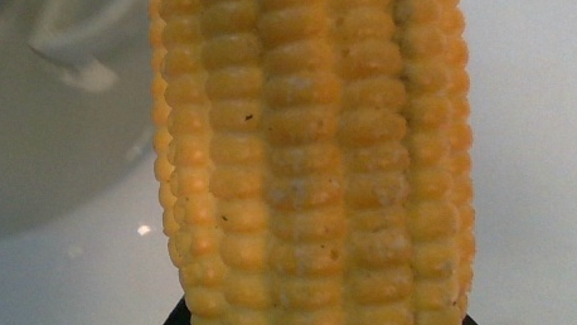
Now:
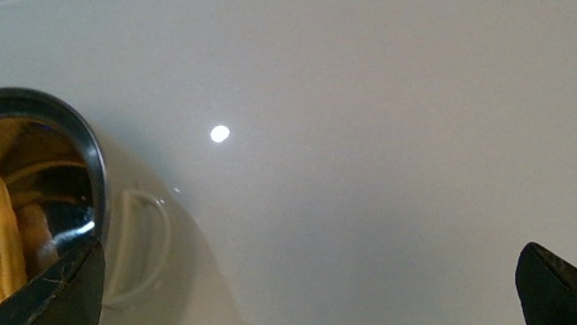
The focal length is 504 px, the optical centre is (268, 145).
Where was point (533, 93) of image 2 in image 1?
out of view
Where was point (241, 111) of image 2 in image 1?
out of view
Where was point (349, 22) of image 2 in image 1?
out of view
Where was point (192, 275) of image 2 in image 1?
hidden
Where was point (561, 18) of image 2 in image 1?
out of view
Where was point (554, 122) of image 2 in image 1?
out of view
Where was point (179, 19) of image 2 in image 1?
out of view
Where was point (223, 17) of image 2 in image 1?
out of view
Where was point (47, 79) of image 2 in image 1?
out of view
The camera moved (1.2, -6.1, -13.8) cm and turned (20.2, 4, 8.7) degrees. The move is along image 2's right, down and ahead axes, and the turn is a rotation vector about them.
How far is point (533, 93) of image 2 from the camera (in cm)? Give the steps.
Same point in image 1: out of view, so can't triangulate
Depth ≈ 44.0 cm
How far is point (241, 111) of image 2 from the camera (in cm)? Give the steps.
Same point in image 1: out of view, so can't triangulate
Depth ≈ 49.7 cm
